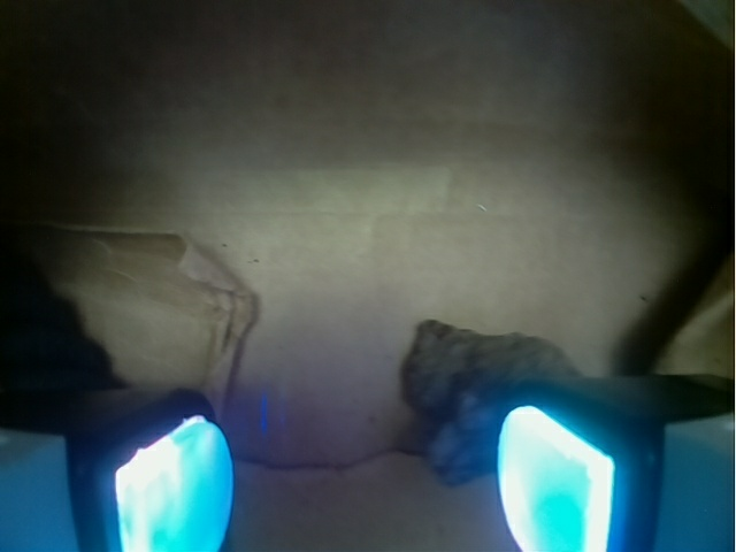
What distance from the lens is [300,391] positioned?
90mm

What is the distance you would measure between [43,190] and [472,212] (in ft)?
0.33

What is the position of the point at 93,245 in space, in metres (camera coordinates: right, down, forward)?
(-0.058, -0.008, 0.083)

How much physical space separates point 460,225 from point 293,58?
0.05 meters

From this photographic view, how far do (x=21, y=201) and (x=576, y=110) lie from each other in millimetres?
130

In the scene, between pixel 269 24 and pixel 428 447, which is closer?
pixel 269 24

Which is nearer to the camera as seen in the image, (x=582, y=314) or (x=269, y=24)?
(x=269, y=24)

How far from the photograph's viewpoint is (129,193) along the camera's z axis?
0.08 meters

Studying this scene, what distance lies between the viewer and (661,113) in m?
0.09

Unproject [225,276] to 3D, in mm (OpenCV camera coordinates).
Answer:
(-28, -1, 86)

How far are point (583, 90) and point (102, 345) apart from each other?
0.13 metres

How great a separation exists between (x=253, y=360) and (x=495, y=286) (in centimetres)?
6.2

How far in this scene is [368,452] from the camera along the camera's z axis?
0.300ft

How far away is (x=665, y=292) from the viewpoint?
100mm

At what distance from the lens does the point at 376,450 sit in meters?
0.09

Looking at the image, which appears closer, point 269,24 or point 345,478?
point 269,24

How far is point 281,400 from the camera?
0.293 ft

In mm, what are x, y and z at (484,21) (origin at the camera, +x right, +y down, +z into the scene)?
(27, -53, 73)

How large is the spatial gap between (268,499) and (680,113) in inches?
5.57

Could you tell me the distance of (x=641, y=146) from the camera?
0.09 meters

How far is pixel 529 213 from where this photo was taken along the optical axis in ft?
0.32
